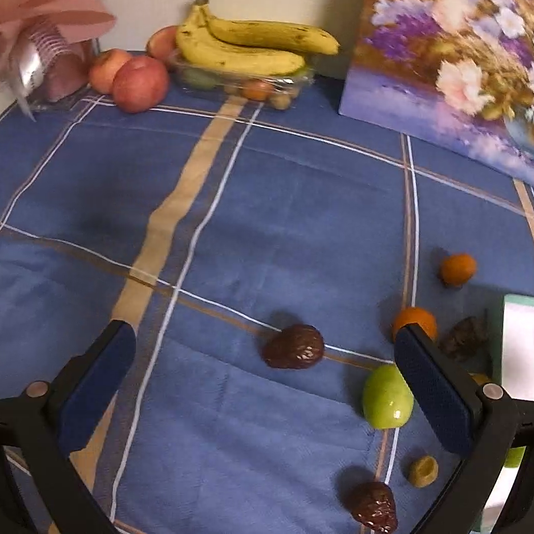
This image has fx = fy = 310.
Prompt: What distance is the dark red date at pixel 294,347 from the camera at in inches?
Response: Roughly 8.0 inches

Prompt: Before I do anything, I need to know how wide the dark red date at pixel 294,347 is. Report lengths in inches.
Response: Roughly 1.8 inches

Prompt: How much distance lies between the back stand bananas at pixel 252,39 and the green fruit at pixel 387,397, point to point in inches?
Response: Roughly 15.7 inches

